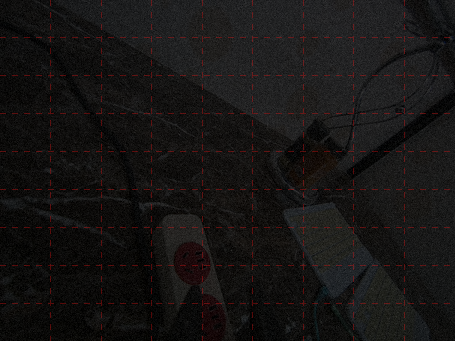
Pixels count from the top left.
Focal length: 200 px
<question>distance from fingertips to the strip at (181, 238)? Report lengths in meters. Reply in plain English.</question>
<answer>From the end effector fingertips to the strip at (181, 238) it is 0.109 m.</answer>
